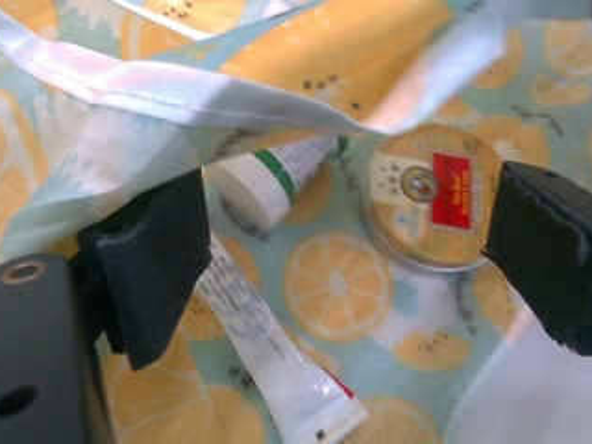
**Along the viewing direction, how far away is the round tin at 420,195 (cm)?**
18 centimeters

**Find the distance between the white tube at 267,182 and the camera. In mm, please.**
160 millimeters

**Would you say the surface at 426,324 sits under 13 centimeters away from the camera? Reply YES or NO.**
NO

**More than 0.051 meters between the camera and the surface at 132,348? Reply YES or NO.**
YES

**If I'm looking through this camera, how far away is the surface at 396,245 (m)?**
0.17 meters

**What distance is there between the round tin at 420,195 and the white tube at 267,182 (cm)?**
7 centimeters

